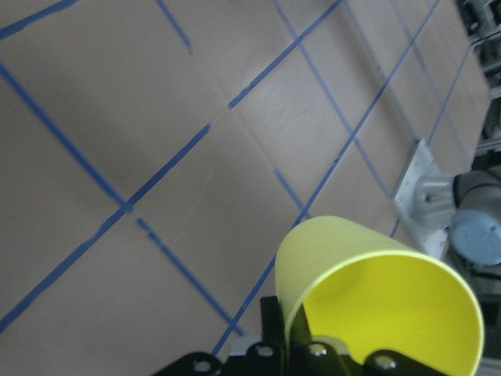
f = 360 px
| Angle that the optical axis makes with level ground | 50° |
